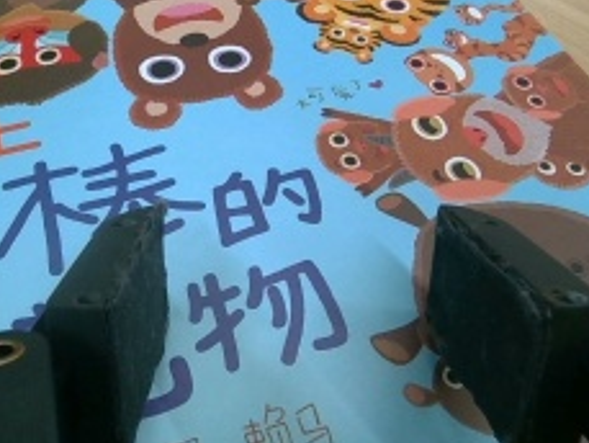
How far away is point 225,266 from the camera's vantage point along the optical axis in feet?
0.375

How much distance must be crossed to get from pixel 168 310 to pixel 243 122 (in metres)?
0.052

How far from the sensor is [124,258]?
0.247 ft

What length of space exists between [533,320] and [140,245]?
0.053 metres

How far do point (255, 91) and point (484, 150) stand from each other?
2.28 inches

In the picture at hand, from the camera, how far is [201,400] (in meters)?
0.099

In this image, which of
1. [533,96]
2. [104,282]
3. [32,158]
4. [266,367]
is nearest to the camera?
[104,282]

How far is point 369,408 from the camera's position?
0.100m

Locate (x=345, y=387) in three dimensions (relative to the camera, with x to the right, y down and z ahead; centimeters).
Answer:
(0.9, 3.0, 10.2)

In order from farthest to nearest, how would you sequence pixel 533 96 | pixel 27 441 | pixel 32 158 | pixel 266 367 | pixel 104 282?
pixel 533 96 → pixel 32 158 → pixel 266 367 → pixel 104 282 → pixel 27 441

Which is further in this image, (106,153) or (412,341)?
(106,153)

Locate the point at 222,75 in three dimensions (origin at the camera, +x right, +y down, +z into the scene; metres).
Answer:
(-0.019, -0.038, 0.146)

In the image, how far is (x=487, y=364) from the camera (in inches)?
3.02

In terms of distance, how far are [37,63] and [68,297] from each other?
4.10 inches

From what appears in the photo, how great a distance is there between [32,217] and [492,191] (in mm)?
102

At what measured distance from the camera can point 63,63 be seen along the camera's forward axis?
0.480 ft

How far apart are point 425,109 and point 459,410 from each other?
0.074 metres

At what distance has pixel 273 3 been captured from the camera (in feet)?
0.540

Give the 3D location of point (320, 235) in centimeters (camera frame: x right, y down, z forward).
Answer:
(0.5, 0.3, 12.0)

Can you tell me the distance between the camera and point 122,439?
69mm

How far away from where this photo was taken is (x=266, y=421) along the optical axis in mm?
98

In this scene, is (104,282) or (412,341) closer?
(104,282)

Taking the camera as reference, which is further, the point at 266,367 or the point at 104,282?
the point at 266,367
